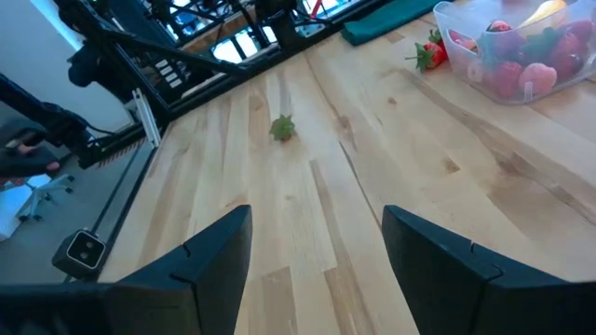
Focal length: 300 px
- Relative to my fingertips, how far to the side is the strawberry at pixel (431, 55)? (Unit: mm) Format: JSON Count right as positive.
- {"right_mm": 162}
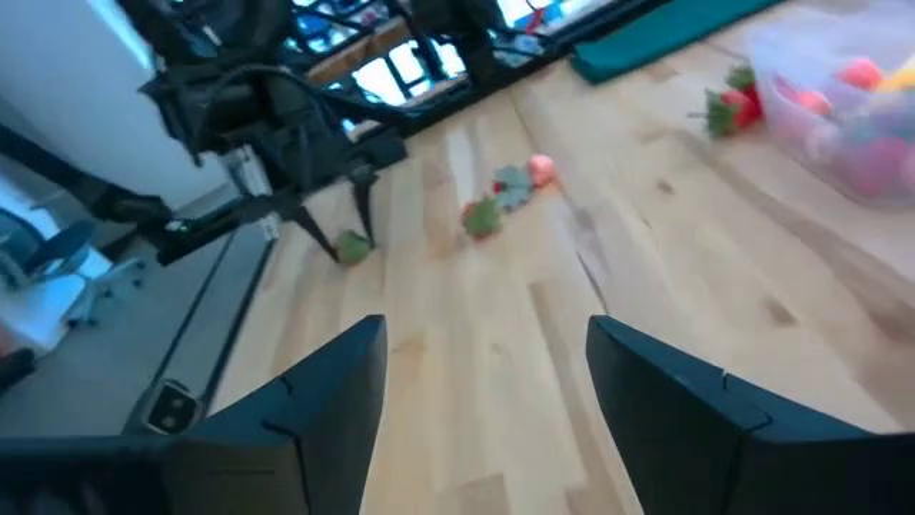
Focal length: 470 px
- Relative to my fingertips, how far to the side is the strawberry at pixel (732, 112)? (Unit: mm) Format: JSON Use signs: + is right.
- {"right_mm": 204}
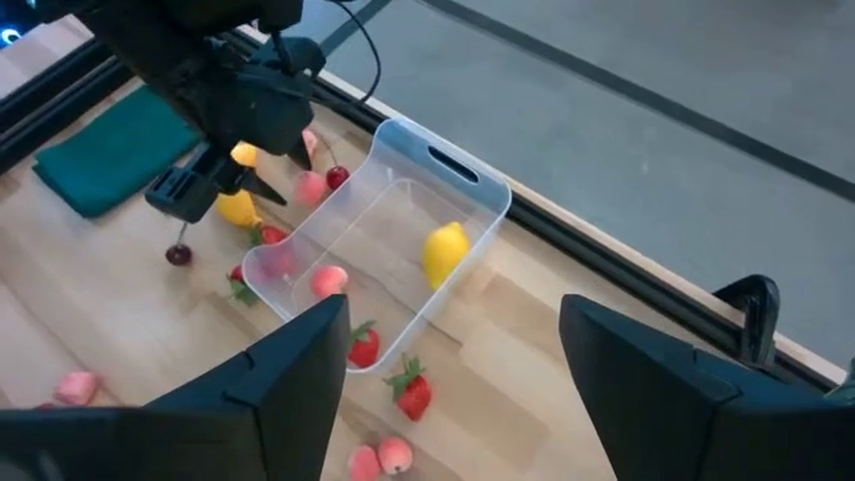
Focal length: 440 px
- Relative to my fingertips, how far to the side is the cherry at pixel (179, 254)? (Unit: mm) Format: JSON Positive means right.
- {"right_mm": -246}
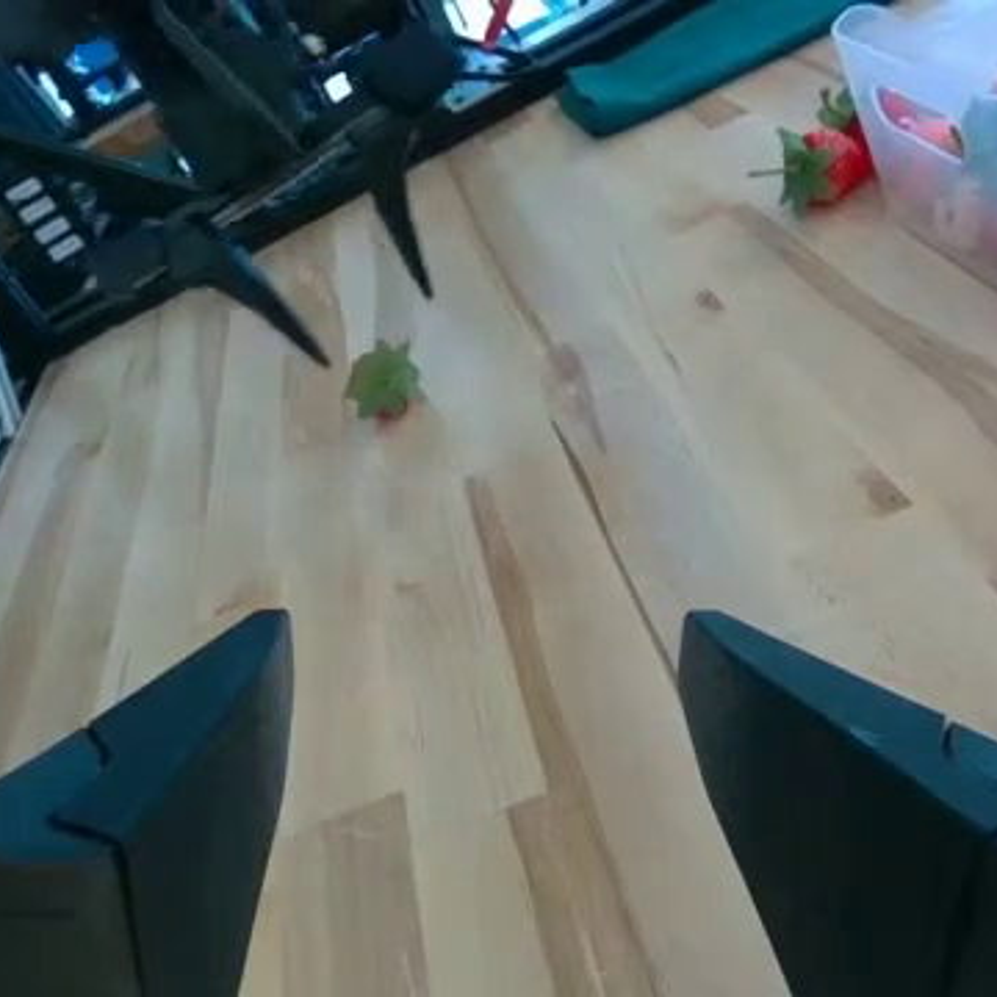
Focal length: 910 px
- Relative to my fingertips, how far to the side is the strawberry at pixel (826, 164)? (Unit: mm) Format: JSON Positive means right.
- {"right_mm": 162}
